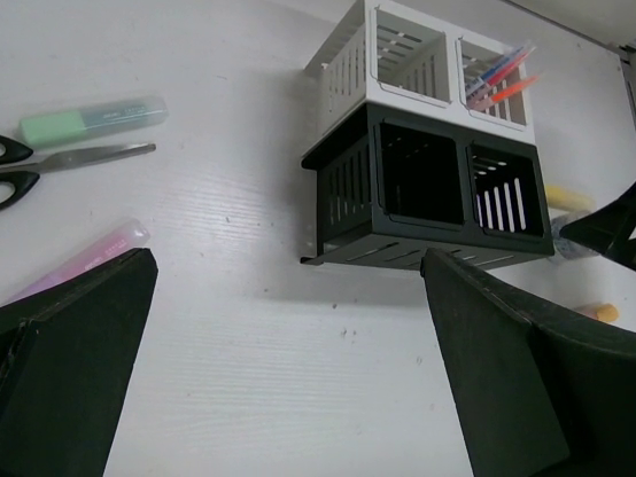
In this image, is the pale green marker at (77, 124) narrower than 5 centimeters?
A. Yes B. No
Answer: A.
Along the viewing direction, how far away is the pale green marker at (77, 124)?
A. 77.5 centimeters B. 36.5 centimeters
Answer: B.
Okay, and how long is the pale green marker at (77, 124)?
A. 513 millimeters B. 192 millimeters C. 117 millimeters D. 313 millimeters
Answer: C.
